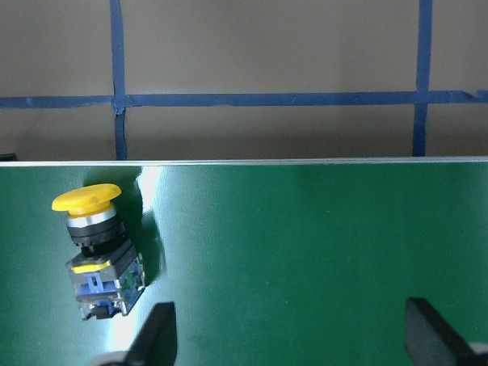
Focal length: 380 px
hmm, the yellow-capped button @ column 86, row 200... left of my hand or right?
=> Left.
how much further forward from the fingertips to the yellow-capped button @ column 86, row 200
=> 66 mm.
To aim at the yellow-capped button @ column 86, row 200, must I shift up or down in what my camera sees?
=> Up.
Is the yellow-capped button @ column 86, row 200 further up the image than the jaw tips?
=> Yes.
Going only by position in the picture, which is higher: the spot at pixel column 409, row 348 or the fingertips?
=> The fingertips.
